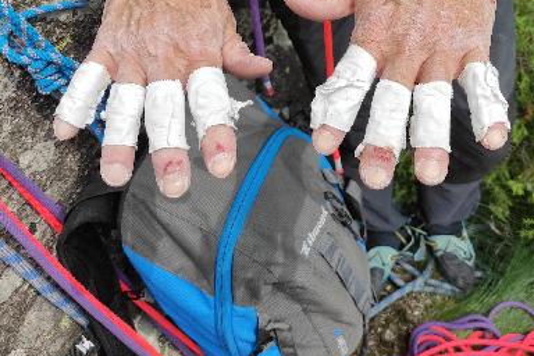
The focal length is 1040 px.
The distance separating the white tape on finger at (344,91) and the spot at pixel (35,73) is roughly 14.6 in.
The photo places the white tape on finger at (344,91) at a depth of 35.9 in.
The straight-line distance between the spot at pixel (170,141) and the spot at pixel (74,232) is 11.5 in.
